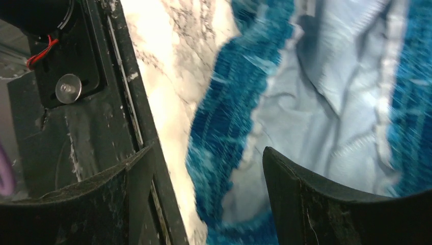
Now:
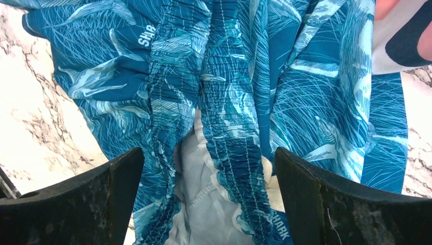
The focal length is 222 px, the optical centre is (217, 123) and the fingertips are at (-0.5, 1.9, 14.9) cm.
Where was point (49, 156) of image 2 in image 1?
[183, 50]
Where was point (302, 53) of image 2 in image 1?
out of view
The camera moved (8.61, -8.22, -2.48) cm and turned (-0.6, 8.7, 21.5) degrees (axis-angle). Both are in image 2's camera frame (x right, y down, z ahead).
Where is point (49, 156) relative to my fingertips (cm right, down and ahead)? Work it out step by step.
Same point in image 1: (183, 50)
Lens distortion: small
Without the rotation = (183, 50) rotated by (0.6, -8.7, -21.5) degrees = (122, 69)
Shift in y = 69 - 156 = -87 px
Pixels from centre = 69 - 123 = -54 px
Depth = (focal length · move down - pixels from centre · move ahead) / shift = (222 · (-8.22) - (-54) · (-2.48)) / (-87) = (-1824.84 - 133.92) / (-87) = -1958.76 / (-87) = 22.5 cm
Right of the camera ≈ -17.3 cm
Down from the camera ≈ 3.4 cm
Offset = (right, down, depth) - fingertips = (-17.3, 3.4, 22.5) - (-0.5, 1.9, 14.9) = (-16.8, 1.5, 7.6) cm
Between the fingers? no
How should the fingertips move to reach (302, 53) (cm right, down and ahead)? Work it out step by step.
Same point in image 1: out of view, so can't triangulate
Depth ≈ 16.1 cm
Right of the camera ≈ 6.3 cm
Down from the camera ≈ -5.2 cm
Offset = (right, down, depth) - fingertips = (6.3, -5.2, 16.1) - (-0.5, 1.9, 14.9) = (6.8, -7.1, 1.2) cm
Between the fingers? no
